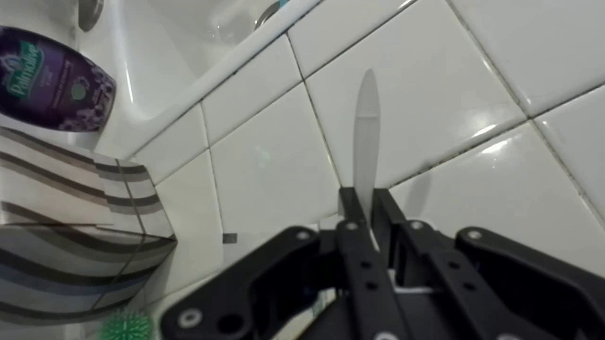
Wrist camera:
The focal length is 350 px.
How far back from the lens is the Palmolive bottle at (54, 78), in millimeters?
Close to 404 millimeters.

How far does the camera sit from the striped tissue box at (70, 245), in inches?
Roughly 10.0 inches.

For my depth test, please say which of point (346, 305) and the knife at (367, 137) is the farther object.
Looks like the knife at (367, 137).

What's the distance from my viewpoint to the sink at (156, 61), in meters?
Looks like 0.542 meters.

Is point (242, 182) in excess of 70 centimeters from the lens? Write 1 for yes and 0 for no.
0

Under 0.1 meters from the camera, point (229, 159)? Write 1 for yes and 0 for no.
0

